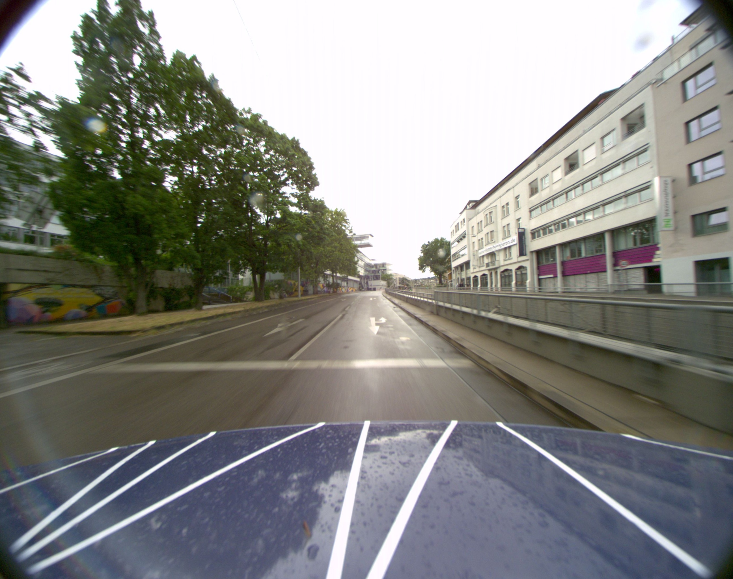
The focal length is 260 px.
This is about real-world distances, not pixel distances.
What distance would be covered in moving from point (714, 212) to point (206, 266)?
3314 centimetres

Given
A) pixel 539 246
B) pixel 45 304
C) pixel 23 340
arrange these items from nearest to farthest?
1. pixel 23 340
2. pixel 45 304
3. pixel 539 246

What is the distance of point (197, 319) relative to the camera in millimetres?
12484

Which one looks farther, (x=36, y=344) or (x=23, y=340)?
(x=23, y=340)

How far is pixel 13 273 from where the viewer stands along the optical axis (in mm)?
13763

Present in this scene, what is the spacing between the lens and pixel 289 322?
1299 cm

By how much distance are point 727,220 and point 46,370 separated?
3242cm

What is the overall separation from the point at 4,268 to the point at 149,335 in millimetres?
12014

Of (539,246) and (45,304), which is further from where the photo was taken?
(539,246)

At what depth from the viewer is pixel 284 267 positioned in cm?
2720

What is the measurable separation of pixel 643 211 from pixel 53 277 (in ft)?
138

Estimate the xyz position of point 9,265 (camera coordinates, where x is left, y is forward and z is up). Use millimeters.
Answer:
(18995, 13633, 1405)

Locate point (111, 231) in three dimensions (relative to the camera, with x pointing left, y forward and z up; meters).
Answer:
(12.66, 12.70, 2.98)

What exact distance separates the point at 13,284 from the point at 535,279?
47.5 m

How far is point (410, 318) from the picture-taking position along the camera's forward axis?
13674mm

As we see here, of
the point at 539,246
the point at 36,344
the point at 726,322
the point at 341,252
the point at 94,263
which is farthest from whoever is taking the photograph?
the point at 341,252

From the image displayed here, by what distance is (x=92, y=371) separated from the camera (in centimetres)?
563

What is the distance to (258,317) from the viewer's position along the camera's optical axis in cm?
1585

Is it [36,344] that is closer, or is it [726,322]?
[726,322]

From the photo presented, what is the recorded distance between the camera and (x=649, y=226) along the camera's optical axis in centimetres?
2336

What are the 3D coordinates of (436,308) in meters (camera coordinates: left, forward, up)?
(-3.25, 12.14, -0.77)

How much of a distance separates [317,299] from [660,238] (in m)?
33.2

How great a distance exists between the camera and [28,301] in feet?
46.5
